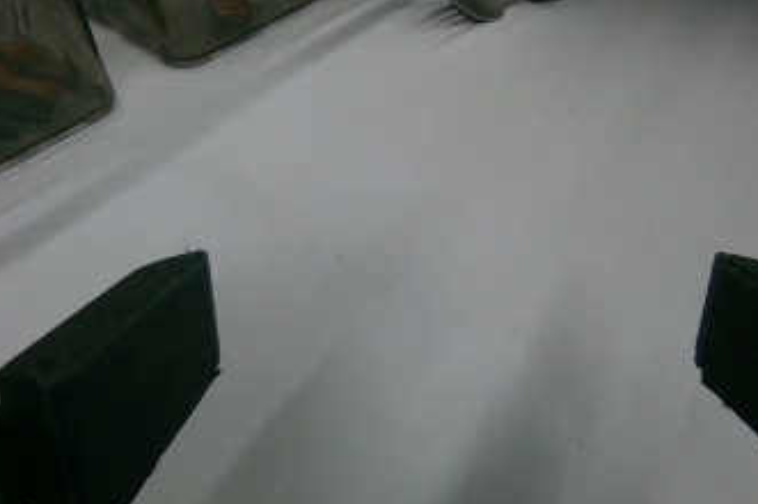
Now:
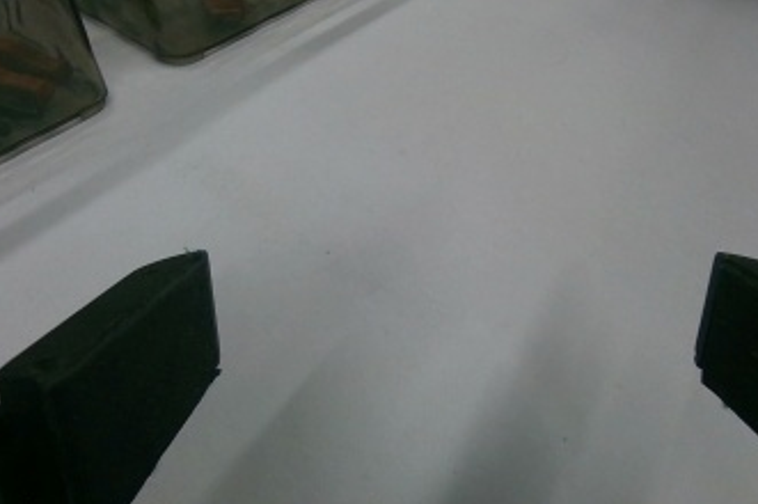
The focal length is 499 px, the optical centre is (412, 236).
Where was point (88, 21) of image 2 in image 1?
[95, 25]
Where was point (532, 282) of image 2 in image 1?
[543, 284]
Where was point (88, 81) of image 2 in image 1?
[95, 85]
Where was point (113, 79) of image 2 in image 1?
[120, 82]
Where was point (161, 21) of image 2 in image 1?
[167, 24]
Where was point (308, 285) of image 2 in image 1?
[316, 288]
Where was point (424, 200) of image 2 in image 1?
[433, 201]
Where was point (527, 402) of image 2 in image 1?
[540, 405]
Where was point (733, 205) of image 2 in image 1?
[747, 203]
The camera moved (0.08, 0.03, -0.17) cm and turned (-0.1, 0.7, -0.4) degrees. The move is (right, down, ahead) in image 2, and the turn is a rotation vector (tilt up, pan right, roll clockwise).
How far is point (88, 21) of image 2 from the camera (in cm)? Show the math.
In image 1: (95, 25)
Lens distortion: small
Without the rotation = (95, 25) rotated by (0.1, -0.7, 0.4) degrees = (88, 20)
Parallax in y = 20 − 21 = -1 px, too small to triangulate
Estimated depth ≈ 19.8 cm
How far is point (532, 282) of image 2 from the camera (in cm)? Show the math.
In image 1: (543, 284)
Lens distortion: small
Without the rotation = (543, 284) rotated by (0.1, -0.7, 0.4) degrees = (536, 284)
Parallax in x = 536 − 532 = 4 px, too small to triangulate
Estimated depth ≈ 15.4 cm
